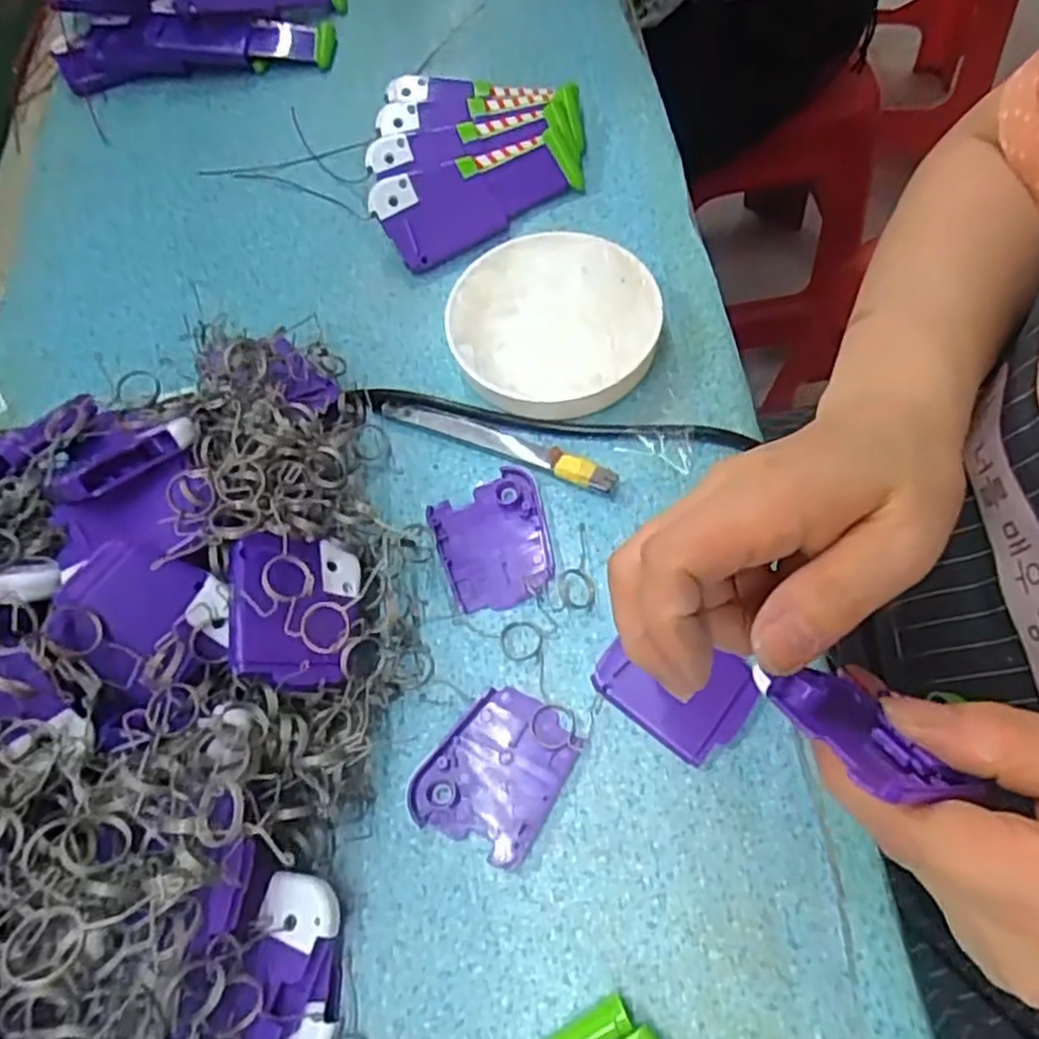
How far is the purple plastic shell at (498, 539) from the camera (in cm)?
34.4
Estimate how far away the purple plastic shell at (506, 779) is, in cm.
30.1
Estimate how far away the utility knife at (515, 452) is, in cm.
36.2
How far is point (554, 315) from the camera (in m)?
0.367
